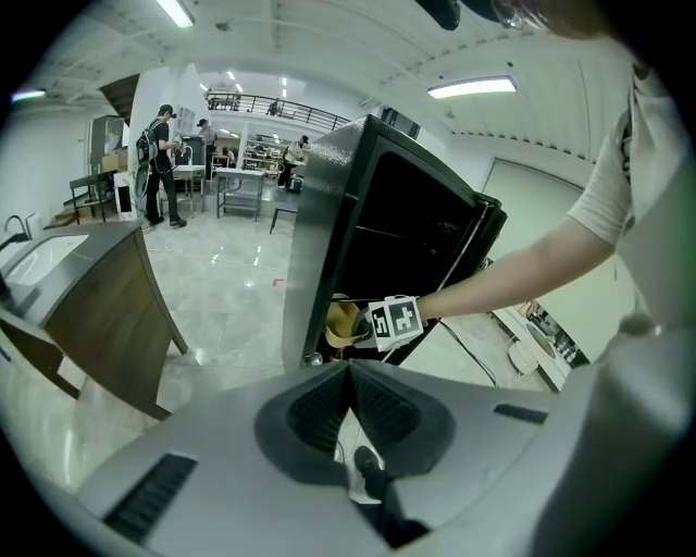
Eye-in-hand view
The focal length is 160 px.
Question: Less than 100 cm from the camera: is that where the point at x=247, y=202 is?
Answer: no

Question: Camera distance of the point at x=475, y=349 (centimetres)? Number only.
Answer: 154.8

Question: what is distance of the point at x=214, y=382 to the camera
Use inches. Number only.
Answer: 25.4

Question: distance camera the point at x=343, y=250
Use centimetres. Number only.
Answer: 25.5

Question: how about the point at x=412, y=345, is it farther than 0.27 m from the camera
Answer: yes

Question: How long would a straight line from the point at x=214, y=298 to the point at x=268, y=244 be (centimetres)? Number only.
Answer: 103.8

